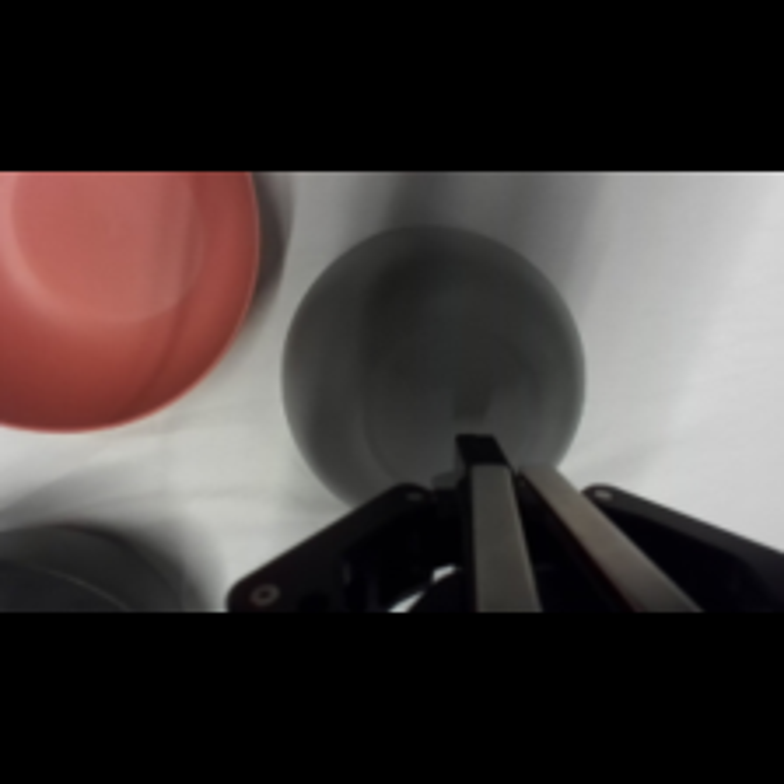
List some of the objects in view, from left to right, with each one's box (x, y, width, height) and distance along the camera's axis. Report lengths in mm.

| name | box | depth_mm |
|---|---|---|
| red bowl | [0, 172, 262, 258] | 219 |
| dark gray bowl | [0, 525, 186, 91] | 202 |
| dark gray bowl | [284, 228, 300, 276] | 185 |

